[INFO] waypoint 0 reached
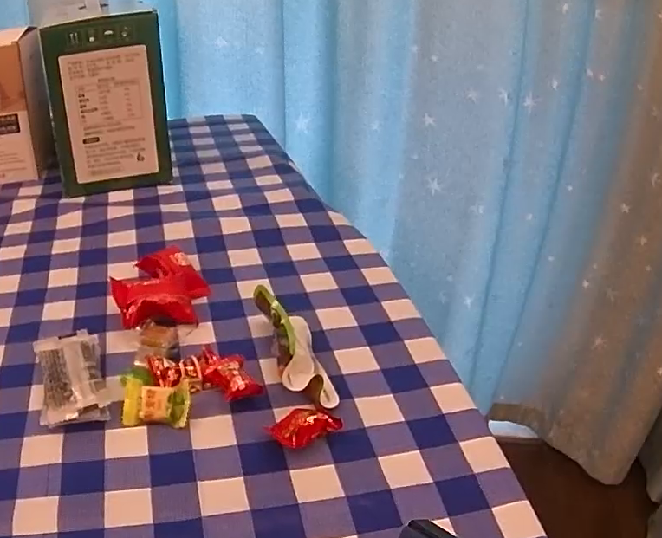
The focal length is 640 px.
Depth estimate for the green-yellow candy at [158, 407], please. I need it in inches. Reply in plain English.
That's 15.8 in.
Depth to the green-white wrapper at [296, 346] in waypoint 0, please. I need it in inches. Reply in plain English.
The depth is 17.4 in.
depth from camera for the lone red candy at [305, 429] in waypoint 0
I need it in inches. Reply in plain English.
Its depth is about 15.3 in.
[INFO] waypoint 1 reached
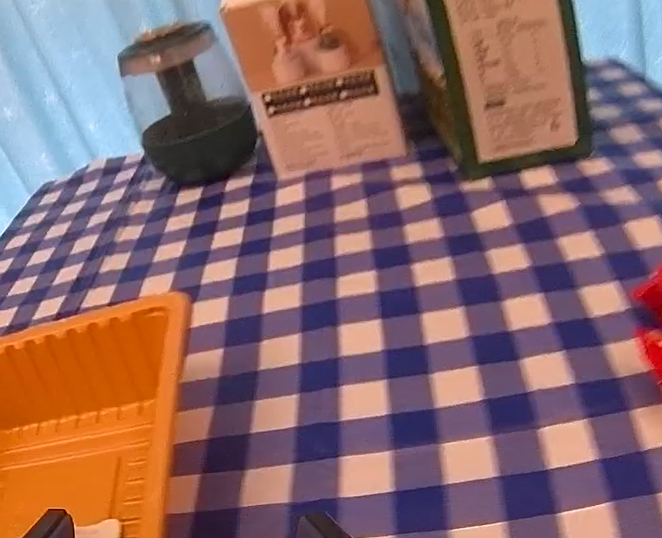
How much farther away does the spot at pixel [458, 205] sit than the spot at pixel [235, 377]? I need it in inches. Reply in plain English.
The spot at pixel [458, 205] is farther by 4.0 in.
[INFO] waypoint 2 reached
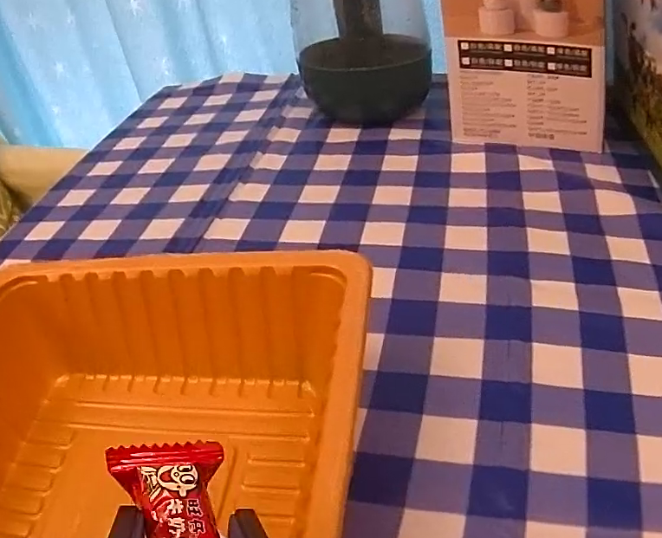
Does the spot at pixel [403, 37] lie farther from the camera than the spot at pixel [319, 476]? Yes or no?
yes
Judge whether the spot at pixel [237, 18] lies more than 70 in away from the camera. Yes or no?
no
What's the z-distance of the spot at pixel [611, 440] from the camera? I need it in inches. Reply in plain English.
That's 11.4 in.
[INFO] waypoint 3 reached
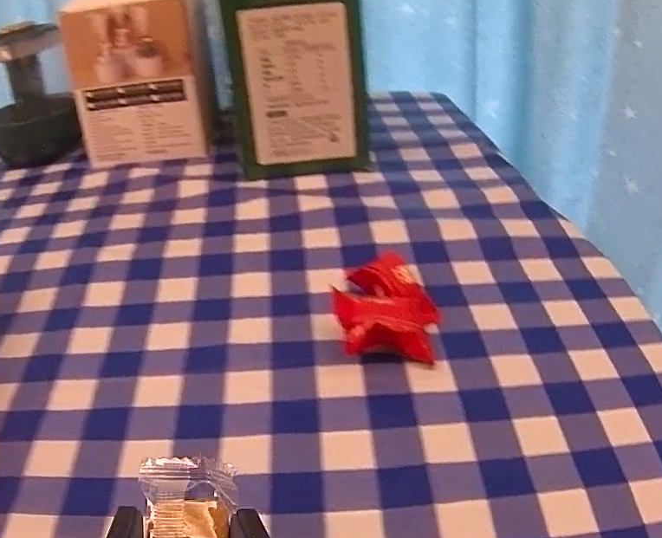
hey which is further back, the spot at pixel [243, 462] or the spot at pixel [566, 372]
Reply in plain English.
The spot at pixel [566, 372], by depth.
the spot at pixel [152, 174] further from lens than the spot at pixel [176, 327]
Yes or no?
yes
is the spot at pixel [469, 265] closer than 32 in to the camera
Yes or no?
yes
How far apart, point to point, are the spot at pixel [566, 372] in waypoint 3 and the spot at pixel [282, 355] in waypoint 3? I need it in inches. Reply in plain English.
My estimate is 7.3 in.
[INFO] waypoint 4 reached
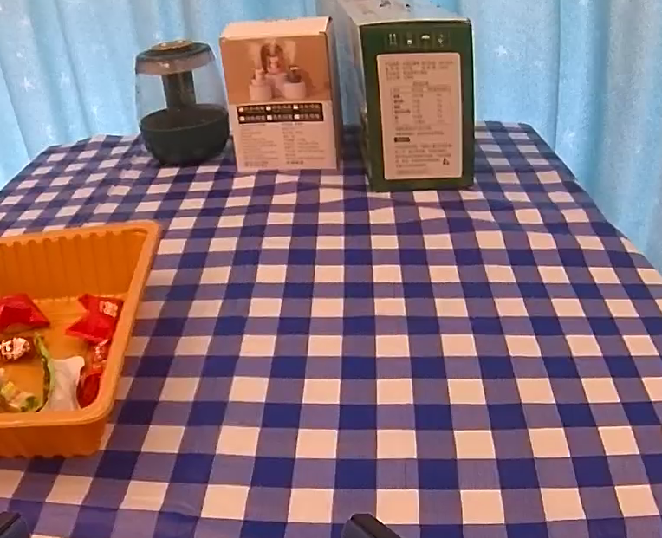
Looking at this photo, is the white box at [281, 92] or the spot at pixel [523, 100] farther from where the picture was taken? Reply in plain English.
That's the spot at pixel [523, 100].
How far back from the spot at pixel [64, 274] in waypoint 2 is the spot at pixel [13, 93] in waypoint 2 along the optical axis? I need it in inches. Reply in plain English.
Estimated 35.5 in.
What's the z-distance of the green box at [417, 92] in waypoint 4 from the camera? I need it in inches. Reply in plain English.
The camera is 28.3 in from the green box at [417, 92] in waypoint 4.
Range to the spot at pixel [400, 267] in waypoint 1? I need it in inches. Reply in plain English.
Approximately 18.8 in.
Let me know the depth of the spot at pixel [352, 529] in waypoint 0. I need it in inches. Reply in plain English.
Somewhere near 13.6 in.
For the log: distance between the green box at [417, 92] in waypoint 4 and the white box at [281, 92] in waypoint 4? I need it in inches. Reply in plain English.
approx 7.1 in
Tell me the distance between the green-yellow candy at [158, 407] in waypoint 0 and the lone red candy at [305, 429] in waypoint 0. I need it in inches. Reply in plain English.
Roughly 3.9 in in a straight line.
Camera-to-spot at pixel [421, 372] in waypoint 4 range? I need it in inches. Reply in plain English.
I'd estimate 19.9 in.
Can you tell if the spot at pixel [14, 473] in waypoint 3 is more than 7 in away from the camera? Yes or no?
yes
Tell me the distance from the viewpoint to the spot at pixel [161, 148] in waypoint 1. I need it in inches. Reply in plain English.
About 26.3 in from the camera.
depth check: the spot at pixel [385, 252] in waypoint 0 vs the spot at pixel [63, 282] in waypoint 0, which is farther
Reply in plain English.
The spot at pixel [385, 252] in waypoint 0 is deeper.
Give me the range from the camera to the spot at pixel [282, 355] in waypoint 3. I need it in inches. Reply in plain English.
Maybe 16.2 in.
